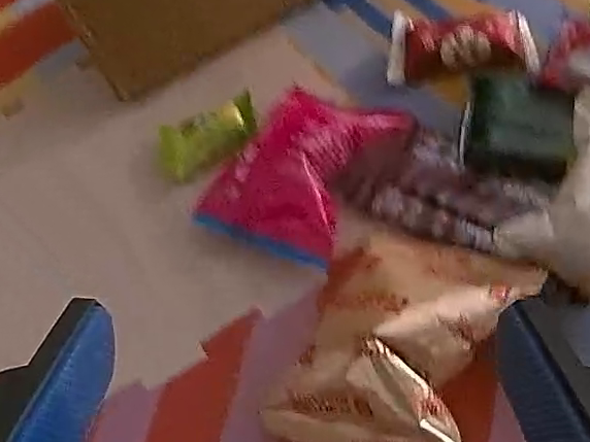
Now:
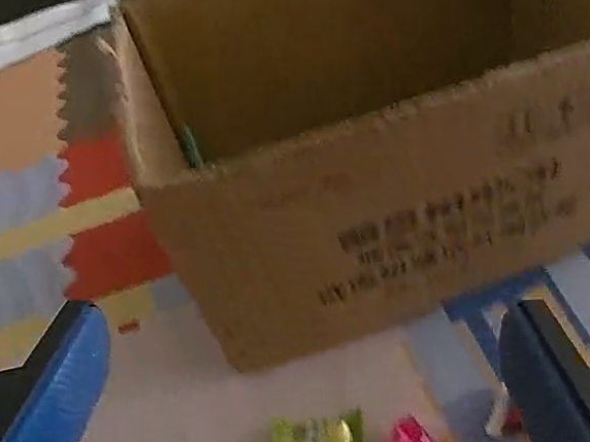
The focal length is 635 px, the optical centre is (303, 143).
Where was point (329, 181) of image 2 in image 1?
out of view
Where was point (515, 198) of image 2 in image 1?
out of view
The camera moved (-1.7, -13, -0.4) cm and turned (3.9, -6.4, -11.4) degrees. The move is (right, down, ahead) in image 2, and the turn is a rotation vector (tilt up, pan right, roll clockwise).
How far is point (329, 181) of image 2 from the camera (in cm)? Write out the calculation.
In image 1: out of view, so can't triangulate
Estimated depth ~ 22.5 cm
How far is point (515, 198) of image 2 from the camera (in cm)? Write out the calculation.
In image 1: out of view, so can't triangulate
Estimated depth ~ 26.5 cm
